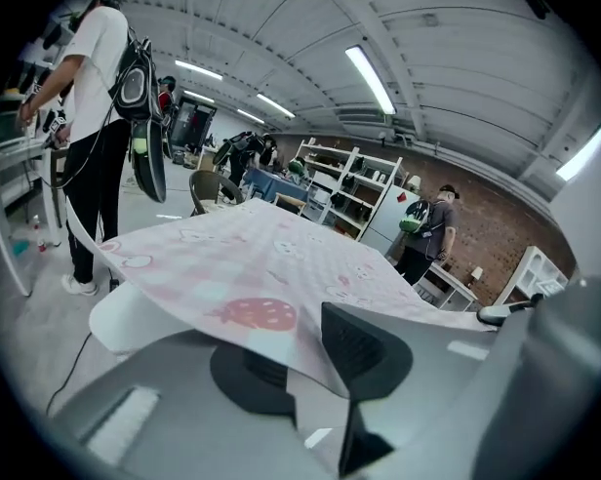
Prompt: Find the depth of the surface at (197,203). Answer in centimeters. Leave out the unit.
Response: 90.9

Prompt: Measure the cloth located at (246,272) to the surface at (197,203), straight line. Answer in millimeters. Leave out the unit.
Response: 985

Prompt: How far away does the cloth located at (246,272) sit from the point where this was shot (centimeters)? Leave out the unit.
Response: 23.0

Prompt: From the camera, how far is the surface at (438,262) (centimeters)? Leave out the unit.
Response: 192.5

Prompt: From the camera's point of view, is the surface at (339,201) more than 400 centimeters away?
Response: Nope

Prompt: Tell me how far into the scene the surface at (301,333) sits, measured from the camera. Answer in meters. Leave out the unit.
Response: 0.174

